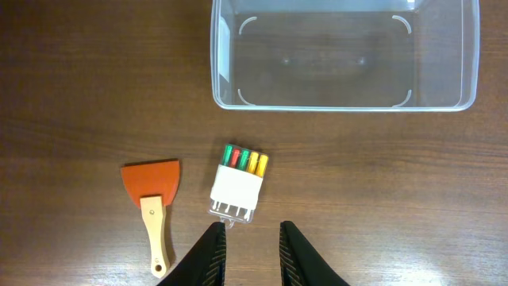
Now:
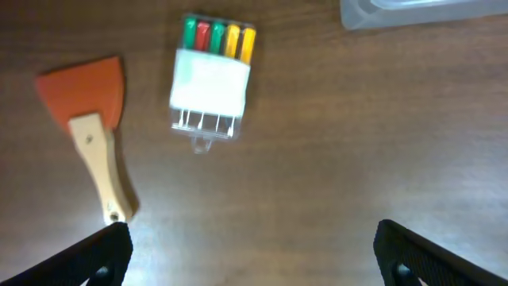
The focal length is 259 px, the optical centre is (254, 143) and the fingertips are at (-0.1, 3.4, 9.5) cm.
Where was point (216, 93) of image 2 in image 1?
[240, 194]
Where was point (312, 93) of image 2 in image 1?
[300, 196]
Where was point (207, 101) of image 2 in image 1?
[233, 197]
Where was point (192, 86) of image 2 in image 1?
[225, 187]
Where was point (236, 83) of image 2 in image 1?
[252, 188]
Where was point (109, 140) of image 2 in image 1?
[164, 213]
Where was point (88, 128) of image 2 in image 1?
[152, 205]
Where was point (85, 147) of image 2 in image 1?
[148, 217]
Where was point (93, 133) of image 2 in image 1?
[154, 209]
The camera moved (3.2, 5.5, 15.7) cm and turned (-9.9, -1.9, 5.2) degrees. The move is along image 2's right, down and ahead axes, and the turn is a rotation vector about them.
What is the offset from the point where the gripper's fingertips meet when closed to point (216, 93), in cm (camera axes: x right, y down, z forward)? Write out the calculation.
In image 1: (240, 194)
Lens distortion: small
Corrected for the turn = (240, 194) rotated by (9.9, 1.9, -5.2) degrees = (251, 149)
Shift in y = 149 − 93 = 56 px
Pixels from centre = 149 − 143 = 6 px
Depth = (focal length × move down − pixels from centre × move ahead) / shift = (259 × 5.5 − 6 × 15.7) / 56 = (1424.5 − 94.2) / 56 = 1330.3 / 56 = 23.8 cm
Right of the camera ≈ -3.6 cm
Down from the camera ≈ -4.7 cm
Offset = (right, down, depth) − fingertips = (-3.6, -4.7, 23.8) − (-0.1, 3.4, 9.5) = (-3.5, -8.1, 14.3) cm
Between the fingers? no
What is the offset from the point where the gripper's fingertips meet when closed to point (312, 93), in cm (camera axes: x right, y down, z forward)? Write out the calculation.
In image 1: (300, 196)
Lens distortion: small
Corrected for the turn = (300, 196) rotated by (9.9, 1.9, -5.2) degrees = (311, 146)
Shift in y = 146 − 93 = 53 px
Pixels from centre = 146 − 143 = 3 px
Depth = (focal length × move down − pixels from centre × move ahead) / shift = (259 × 5.5 − 3 × 15.7) / 53 = (1424.5 − 47.1) / 53 = 1377.4 / 53 = 26.0 cm
Right of the camera = (x − centre x) × depth / focal length = (312 − 254) × 26.0 / 259 = 5.8 cm
Down from the camera = (y − centre y) × depth / focal length = (93 − 143) × 26.0 / 259 = -5.0 cm
Offset = (right, down, depth) − fingertips = (5.8, -5.0, 26.0) − (-0.1, 3.4, 9.5) = (5.9, -8.4, 16.5) cm
Between the fingers? no
